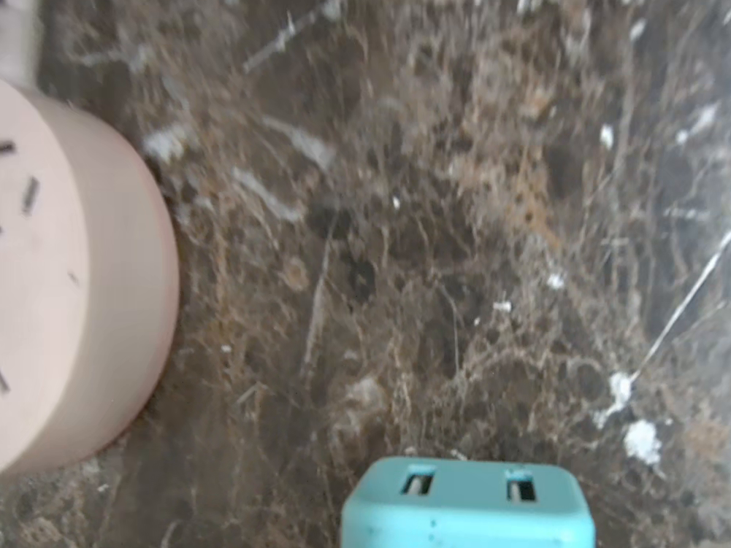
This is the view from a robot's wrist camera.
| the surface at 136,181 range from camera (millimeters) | 147 |
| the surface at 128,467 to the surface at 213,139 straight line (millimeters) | 91 |
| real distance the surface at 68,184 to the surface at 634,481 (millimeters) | 146 |
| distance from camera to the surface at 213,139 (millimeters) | 151 |
